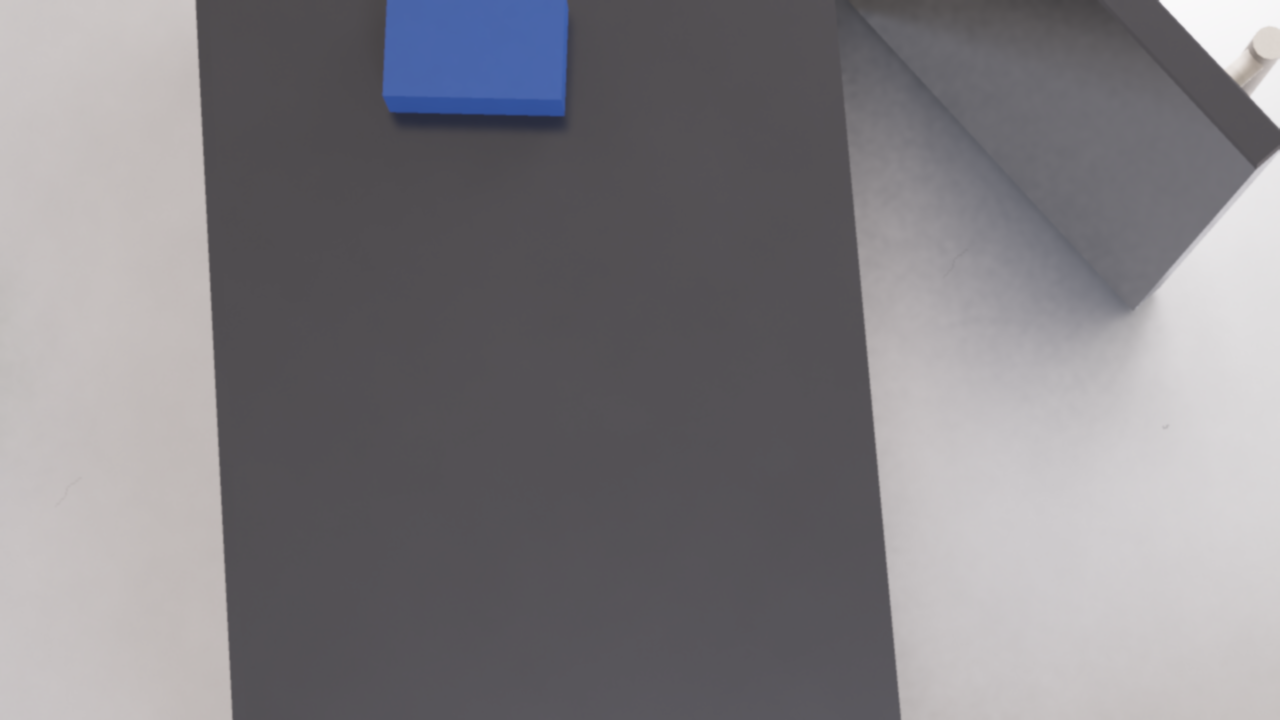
### Estimate the distance that separates the surface at (751, 313) and the surface at (371, 481). Give it in meters. Round it.
Roughly 0.12 m

### Is the surface at (1137, 229) or is the surface at (751, 313) the farther one from the camera?
The surface at (1137, 229)

### What depth would a depth sensor at the camera report for the block @ (476, 56)? Give it in meters. Round it.
Roughly 0.79 m

### Is the surface at (1213, 348) at a shallower depth than the surface at (223, 33)? True or false?
False

